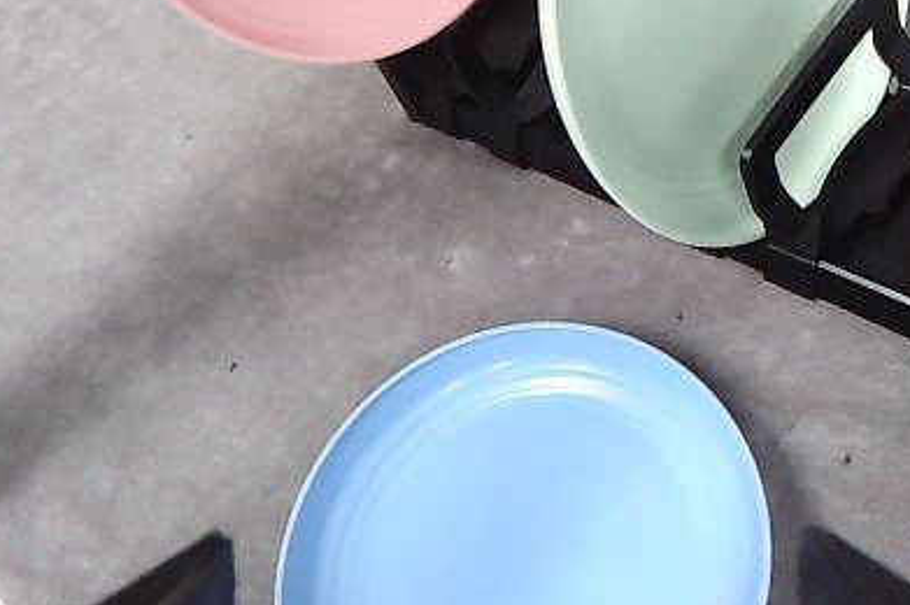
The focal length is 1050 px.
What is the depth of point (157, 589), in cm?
10.6
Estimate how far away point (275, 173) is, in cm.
59.8
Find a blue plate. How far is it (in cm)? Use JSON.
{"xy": [522, 573], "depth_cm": 41.5}
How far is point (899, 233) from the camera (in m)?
0.435
